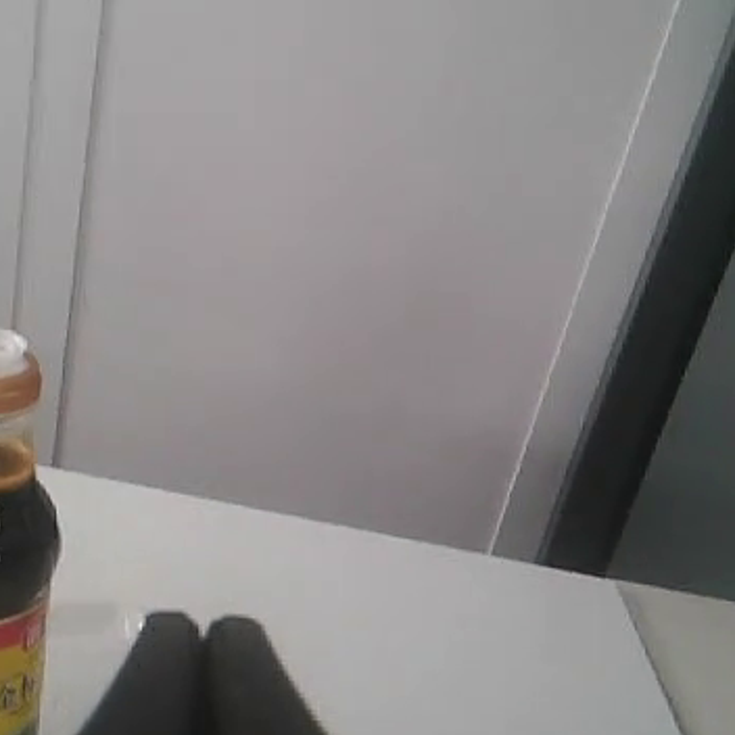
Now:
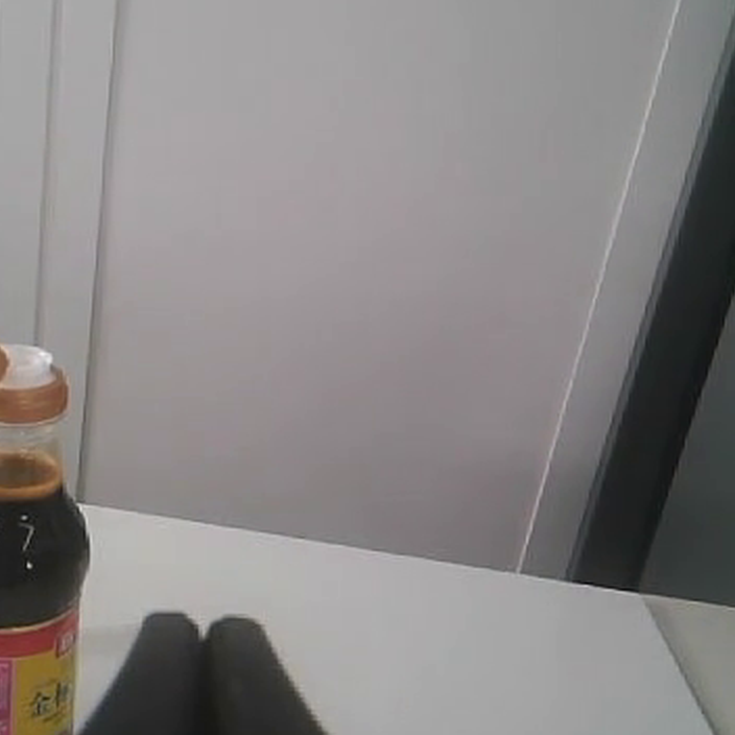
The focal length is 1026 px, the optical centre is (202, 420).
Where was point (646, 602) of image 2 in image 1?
[619, 590]
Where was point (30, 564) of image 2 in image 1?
out of view
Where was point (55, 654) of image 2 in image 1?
[22, 648]
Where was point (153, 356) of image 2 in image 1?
[134, 319]
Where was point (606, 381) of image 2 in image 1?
[589, 361]
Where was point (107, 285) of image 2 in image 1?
[89, 245]
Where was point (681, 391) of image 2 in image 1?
[663, 375]
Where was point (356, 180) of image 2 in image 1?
[347, 148]
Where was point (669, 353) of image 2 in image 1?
[653, 337]
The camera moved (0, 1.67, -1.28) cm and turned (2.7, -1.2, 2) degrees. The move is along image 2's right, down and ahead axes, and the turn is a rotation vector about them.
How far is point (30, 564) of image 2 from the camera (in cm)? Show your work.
Same point in image 1: out of view, so can't triangulate
Depth by eye ≈ 40.4 cm
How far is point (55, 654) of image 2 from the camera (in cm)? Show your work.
Same point in image 1: (22, 648)
Lens distortion: small
With the camera's turn undone = (22, 648) rotated by (-2.7, 1.2, -2) degrees = (51, 704)
Shift in y = 704 − 654 = 50 px
Pixels from centre = 704 − 420 = 284 px
Depth = (focal length × move down − pixels from centre × move ahead) / shift = (1026 × 1.67 − 284 × (-1.28)) / 50 = (1713.42 − (-363.52)) / 50 = 2076.94 / 50 = 41.5 cm
